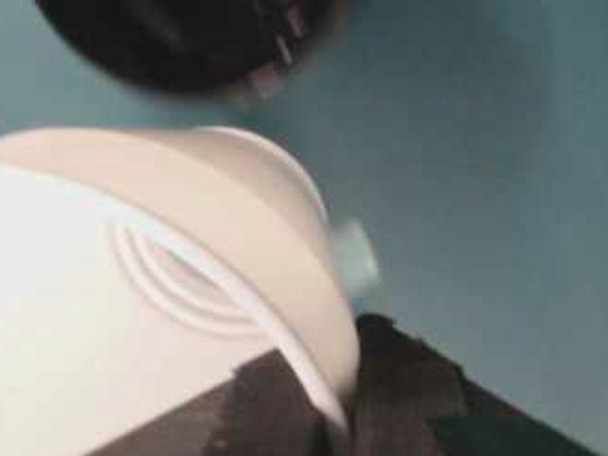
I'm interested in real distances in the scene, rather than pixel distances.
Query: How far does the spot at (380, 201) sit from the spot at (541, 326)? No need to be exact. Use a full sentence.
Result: The spot at (541, 326) and the spot at (380, 201) are 56 millimeters apart.
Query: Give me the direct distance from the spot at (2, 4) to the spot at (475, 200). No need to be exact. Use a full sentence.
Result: The estimated distance from the spot at (475, 200) to the spot at (2, 4) is 133 millimeters.
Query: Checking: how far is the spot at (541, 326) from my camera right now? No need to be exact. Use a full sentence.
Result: The spot at (541, 326) is at a depth of 314 millimeters.
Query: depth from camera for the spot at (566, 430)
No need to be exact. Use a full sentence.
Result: The spot at (566, 430) has a depth from the camera of 318 millimeters.
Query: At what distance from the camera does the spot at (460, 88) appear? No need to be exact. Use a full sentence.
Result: From where the picture was taken, the spot at (460, 88) is about 304 millimeters away.
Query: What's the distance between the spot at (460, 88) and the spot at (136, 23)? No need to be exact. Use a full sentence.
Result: The vector from the spot at (460, 88) to the spot at (136, 23) has a length of 82 millimeters.
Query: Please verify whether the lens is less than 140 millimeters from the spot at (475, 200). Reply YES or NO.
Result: NO
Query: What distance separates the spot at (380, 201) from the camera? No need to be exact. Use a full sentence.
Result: Along the camera's viewing axis, the spot at (380, 201) is 313 millimeters out.
